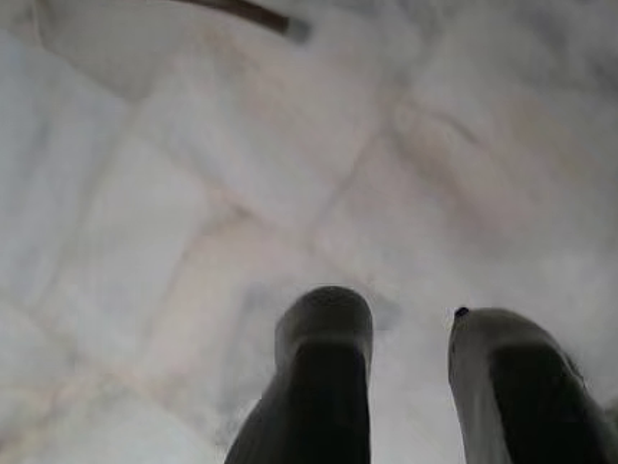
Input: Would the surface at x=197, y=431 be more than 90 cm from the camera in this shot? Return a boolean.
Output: false
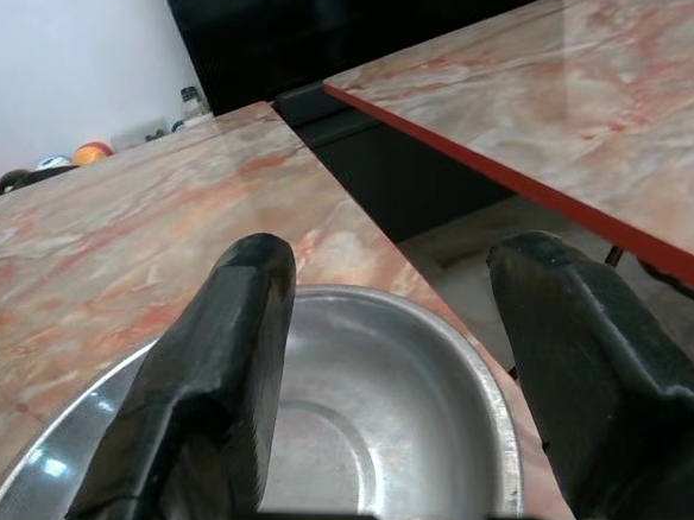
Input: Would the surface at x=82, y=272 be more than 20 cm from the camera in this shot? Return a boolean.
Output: true
